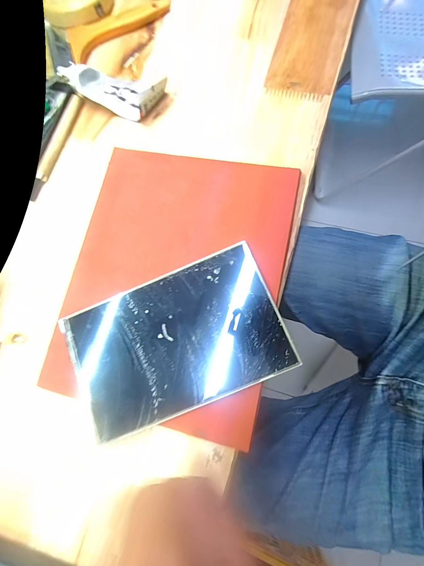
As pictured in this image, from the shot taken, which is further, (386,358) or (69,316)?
(386,358)

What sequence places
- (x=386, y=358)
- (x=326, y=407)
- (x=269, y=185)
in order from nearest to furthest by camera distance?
(x=269, y=185)
(x=386, y=358)
(x=326, y=407)

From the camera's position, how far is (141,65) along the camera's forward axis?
1.032 ft

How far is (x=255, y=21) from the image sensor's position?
30.6 cm

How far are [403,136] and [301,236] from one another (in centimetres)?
100.5

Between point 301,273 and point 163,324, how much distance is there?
0.691 ft

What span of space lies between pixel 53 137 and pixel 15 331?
0.213m

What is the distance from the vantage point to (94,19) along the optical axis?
32.1cm

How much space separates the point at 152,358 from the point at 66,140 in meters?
0.259

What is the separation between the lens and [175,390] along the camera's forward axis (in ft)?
0.740

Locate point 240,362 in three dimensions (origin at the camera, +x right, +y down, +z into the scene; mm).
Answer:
(23, 65, 225)

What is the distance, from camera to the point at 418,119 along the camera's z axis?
968 mm

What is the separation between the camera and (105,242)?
0.267 m

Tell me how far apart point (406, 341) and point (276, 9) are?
16.67 inches

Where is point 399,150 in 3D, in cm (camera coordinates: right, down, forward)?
(73.6, -51.8, 107.6)

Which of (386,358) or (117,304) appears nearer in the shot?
(117,304)

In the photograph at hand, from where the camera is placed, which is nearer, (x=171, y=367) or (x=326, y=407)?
(x=171, y=367)

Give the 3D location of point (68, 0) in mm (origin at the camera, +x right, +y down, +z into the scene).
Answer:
(-164, -324, 315)

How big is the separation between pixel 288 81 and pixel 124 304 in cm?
27.9

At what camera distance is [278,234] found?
10.05 inches

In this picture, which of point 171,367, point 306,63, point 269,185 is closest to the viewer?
point 171,367

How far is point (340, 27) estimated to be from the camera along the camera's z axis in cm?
29.1

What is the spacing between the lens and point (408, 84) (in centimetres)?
56.5
